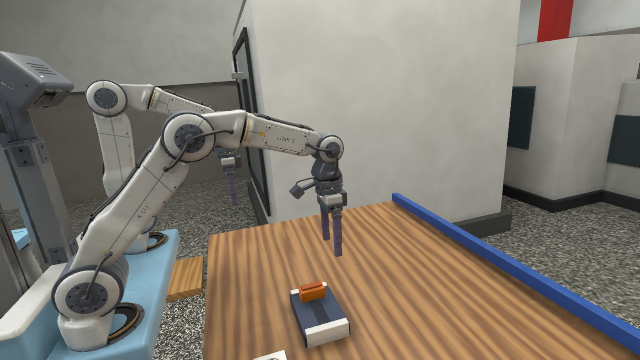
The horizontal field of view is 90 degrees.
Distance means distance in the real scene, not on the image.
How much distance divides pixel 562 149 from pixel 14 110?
13.100 feet

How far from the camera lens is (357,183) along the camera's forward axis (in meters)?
2.524

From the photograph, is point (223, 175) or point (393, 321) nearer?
point (393, 321)

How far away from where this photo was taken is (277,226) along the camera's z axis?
4.905 ft

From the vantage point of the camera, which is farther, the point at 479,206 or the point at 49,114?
the point at 49,114

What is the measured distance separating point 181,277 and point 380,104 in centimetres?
208.0

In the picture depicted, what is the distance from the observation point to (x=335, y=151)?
704 mm

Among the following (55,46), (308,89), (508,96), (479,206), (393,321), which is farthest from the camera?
(55,46)

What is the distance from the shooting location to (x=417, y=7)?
2302mm

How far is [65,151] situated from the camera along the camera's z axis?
473.8 centimetres

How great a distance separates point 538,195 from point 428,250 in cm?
307.2

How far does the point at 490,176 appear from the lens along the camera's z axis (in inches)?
114.56

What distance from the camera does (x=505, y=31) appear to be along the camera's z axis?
256.8cm

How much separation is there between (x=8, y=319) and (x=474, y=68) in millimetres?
2908

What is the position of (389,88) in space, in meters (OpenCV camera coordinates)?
(0.517, -0.680, 2.398)

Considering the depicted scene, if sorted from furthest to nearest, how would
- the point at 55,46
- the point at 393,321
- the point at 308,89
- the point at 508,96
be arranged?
the point at 55,46 → the point at 508,96 → the point at 308,89 → the point at 393,321

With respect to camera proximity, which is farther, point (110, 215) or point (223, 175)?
point (223, 175)

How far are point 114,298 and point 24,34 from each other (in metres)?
5.451

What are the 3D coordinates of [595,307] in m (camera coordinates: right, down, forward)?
(0.661, 0.306, 0.774)

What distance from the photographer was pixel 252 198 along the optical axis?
395.6 centimetres

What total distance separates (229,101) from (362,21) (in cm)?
350.2

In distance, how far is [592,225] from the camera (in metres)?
3.047

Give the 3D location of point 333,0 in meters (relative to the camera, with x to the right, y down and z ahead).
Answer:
(0.089, -1.179, 2.120)
